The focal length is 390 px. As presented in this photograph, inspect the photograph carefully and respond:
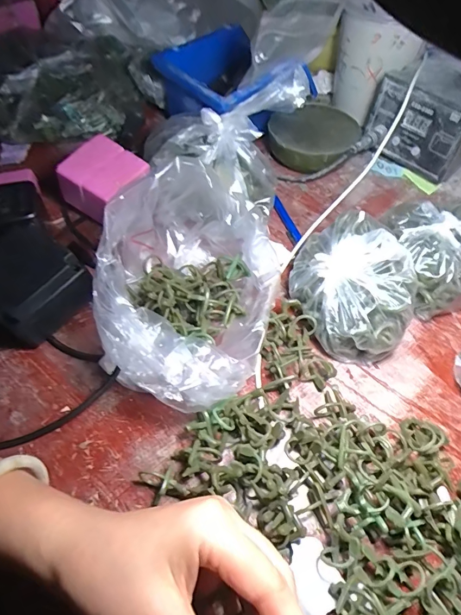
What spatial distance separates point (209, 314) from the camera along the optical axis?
36.3 cm

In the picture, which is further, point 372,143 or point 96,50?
point 96,50

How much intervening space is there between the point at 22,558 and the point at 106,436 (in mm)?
117

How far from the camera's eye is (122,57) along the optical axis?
55.2cm

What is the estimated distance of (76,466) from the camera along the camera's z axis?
0.291 meters

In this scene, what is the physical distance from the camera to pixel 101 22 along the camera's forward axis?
0.600 meters

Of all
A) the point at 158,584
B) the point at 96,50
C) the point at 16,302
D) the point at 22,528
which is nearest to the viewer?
the point at 158,584

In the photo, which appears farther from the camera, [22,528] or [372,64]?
[372,64]

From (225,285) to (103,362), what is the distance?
12.5cm

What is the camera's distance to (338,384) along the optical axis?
0.328m

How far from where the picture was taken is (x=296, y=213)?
0.452 meters

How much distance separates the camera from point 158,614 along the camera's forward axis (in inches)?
6.43

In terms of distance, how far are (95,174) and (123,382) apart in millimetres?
225

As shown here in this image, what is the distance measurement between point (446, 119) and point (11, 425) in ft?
1.689

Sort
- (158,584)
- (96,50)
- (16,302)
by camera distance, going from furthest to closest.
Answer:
1. (96,50)
2. (16,302)
3. (158,584)

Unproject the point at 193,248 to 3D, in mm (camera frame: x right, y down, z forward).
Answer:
(-36, -57, 390)

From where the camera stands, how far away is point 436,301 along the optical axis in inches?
13.46

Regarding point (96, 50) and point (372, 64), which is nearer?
point (372, 64)

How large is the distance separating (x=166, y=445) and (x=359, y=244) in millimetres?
227

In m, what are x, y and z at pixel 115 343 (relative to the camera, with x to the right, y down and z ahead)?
(-0.083, 0.027, 0.287)

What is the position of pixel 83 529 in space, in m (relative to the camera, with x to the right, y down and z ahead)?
(-0.075, 0.114, 0.195)

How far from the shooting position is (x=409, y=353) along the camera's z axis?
13.61 inches

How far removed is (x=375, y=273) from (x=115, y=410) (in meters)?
0.241
